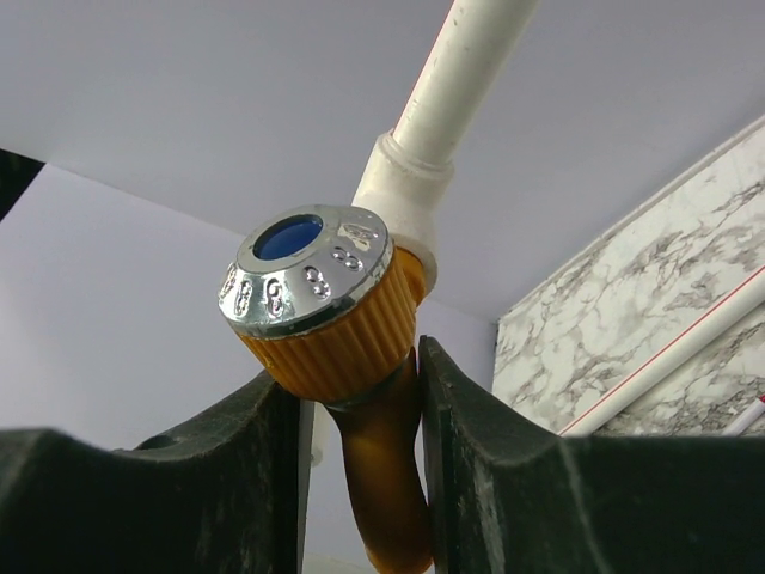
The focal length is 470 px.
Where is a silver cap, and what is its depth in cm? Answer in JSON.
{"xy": [312, 262], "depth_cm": 8.8}
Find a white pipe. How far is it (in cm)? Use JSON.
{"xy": [747, 295], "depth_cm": 43.3}
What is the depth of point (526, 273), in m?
0.85
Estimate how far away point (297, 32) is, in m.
0.54
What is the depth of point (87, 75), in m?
0.66
